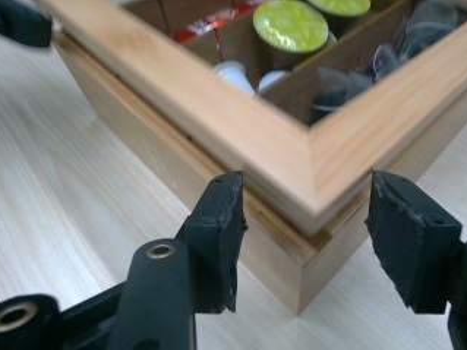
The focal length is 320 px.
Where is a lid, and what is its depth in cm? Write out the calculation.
Pixel: (289, 24)
Edges: (255, 26), (327, 26)
Size in the image = 327 - 255 = 72 px
True size ≈ 5.2 cm
Distance from the camera = focal length · true size / size in the image = 320 · 5.2 / 72 = 23.1 cm
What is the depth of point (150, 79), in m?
0.122
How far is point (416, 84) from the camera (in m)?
0.141
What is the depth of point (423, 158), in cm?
19.3
